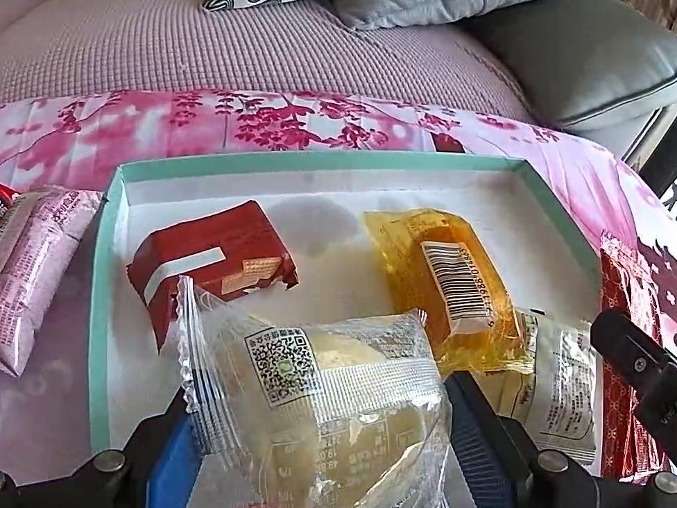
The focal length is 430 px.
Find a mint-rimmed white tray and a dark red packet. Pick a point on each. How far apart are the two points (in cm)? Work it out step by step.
Mint-rimmed white tray: pixel (100, 291), depth ≈ 17.2 cm
Dark red packet: pixel (211, 264), depth ≈ 19.0 cm
Difference across the image ≈ 5.0 cm
Depth difference = 19.0 - 17.2 = 1.8 cm
Total distance = sqrt(difference across the image^2 + depth difference^2) = sqrt(5.0^2 + 1.8^2) = 5.3 cm
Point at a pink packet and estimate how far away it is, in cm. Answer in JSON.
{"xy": [16, 277], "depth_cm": 15.2}
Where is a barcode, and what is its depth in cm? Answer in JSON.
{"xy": [447, 277], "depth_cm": 18.3}
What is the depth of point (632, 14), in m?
0.397
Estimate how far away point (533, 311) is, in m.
0.222
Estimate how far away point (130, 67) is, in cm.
33.8
